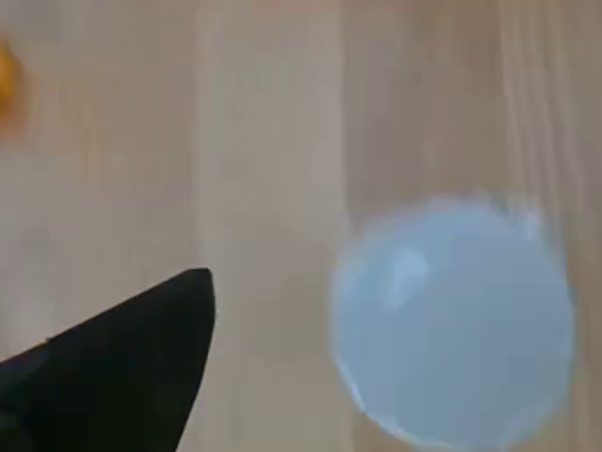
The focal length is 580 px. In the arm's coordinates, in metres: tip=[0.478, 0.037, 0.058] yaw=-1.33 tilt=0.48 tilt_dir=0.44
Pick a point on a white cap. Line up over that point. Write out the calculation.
White cap: at (454, 323)
Spot straight below the gripper: (424, 297)
Gap right in the image: about 0.006 m
Gap up in the image: about -0.005 m
Image right, in the arm's axes = (cos(yaw), sin(yaw)) = (cos(-1.33), sin(-1.33)) = (0.238, -0.971)
Image up, in the arm's axes = (-sin(yaw), cos(yaw)) = (0.971, 0.238)
Move = gap right * image right + gap up * image up = 0.006 * (0.238, -0.971) + (-0.005) * (0.971, 0.238) = (-0.003, -0.007) m
New position = tip + move = (0.478, 0.037) + (-0.003, -0.007) = (0.475, 0.030) m
Distance to move = sqrt((-0.003)^2 + (-0.007)^2) = 0.008 m
Lined up before the move (within 0.02 m)? 0.008 < 0.02, so yes
